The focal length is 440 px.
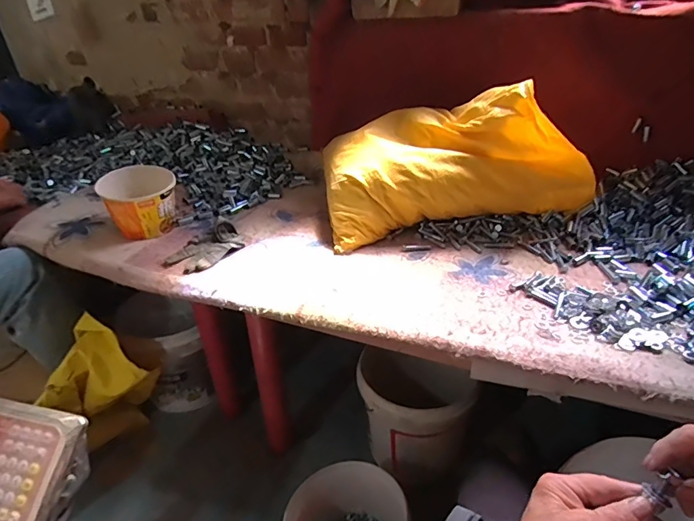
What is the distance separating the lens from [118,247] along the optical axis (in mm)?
952

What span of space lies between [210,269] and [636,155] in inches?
37.63

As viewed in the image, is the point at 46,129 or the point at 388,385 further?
the point at 46,129

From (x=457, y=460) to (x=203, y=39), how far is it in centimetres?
127.7

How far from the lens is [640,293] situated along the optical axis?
2.250 feet

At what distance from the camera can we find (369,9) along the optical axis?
38.29 inches

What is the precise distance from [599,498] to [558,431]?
644mm

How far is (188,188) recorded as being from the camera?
47.27 inches

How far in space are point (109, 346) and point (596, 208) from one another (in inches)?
42.79

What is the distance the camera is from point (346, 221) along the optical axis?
898 millimetres

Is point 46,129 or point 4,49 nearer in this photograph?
point 46,129

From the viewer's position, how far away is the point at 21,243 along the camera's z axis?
38.99 inches

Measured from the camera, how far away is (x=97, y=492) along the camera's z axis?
1.04 meters

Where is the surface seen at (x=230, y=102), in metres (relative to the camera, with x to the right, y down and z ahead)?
(-0.341, -0.470, 1.354)

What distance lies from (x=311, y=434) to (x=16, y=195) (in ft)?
2.96

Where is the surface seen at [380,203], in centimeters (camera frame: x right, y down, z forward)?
(7.1, -11.4, 88.8)

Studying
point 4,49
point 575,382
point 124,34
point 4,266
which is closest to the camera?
point 575,382

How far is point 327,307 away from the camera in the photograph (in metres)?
0.73

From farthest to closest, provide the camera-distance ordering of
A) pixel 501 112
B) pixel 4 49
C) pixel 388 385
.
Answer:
pixel 4 49
pixel 388 385
pixel 501 112

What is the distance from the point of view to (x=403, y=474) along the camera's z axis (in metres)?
0.96

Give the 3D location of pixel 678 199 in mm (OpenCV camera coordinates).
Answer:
(688, -127, 862)

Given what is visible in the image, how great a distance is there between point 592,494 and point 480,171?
2.134 ft

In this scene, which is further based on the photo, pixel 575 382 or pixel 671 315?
pixel 671 315
